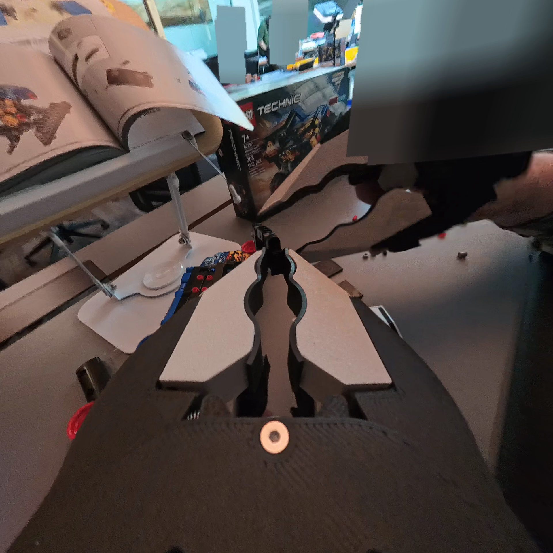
point [256, 265] / the table @ [419, 314] distance: 22.2 cm
point [101, 179] / point [425, 223] distance: 27.6 cm
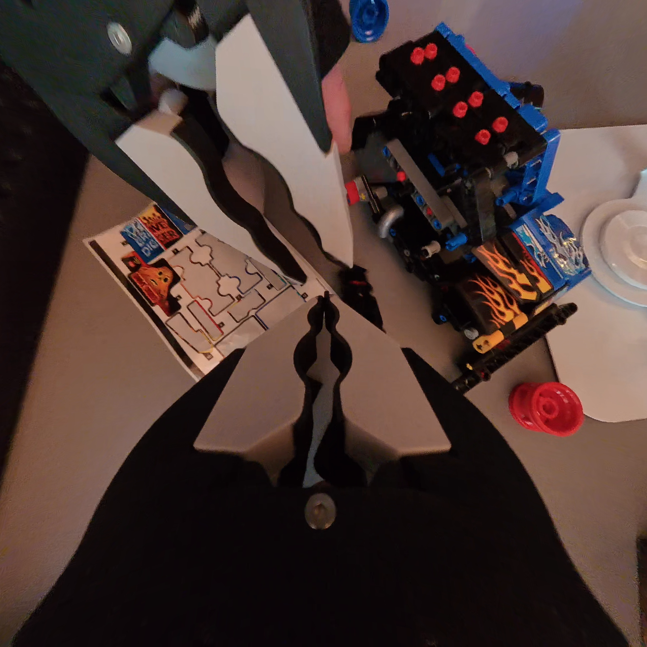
point [504, 258] / point [140, 251] distance: 22.4 cm
the blue wheel @ [367, 16] / point [391, 102] distance: 16.2 cm
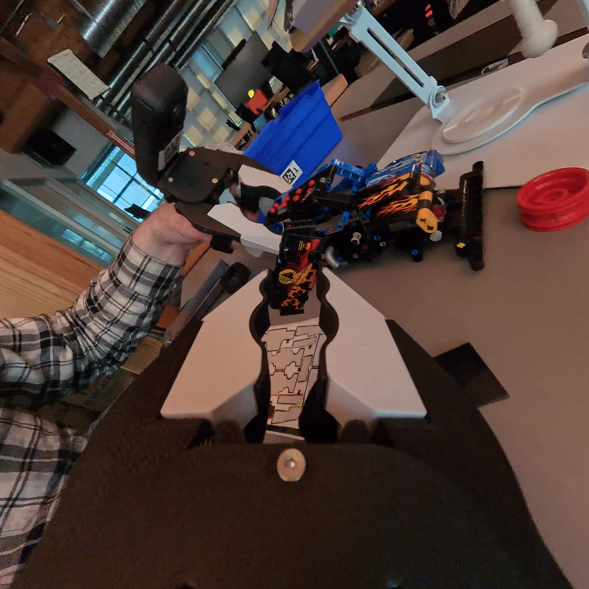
the bench @ [525, 318] / point [217, 428] distance: 16.1 cm
point [108, 335] / point [151, 242] distance: 17.1 cm
